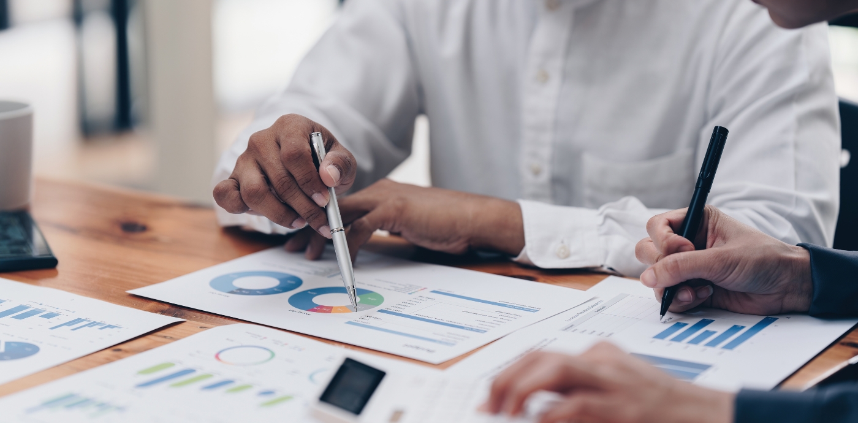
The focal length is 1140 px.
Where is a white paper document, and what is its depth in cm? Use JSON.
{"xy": [383, 302], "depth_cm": 76.5}
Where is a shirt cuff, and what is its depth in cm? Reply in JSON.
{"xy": [559, 236], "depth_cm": 85.7}
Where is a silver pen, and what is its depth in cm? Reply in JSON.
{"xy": [337, 228], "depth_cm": 78.6}
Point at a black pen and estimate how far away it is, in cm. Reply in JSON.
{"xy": [697, 201], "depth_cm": 75.0}
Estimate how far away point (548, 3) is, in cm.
102.2
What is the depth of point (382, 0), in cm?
110.3
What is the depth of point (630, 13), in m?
1.013
